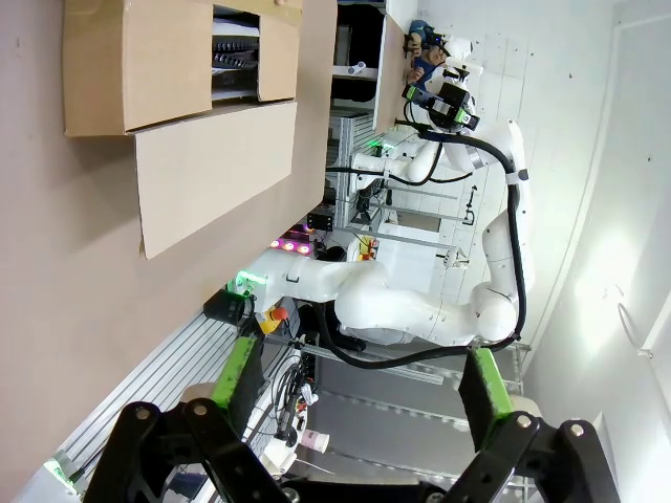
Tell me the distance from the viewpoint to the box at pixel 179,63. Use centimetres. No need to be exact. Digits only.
31
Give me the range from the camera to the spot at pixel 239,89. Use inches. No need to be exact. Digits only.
17
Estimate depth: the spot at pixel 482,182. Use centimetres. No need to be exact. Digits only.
307
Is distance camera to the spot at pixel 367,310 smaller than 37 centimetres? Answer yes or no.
No.
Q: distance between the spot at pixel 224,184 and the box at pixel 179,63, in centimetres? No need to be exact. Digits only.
17
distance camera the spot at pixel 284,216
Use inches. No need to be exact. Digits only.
35
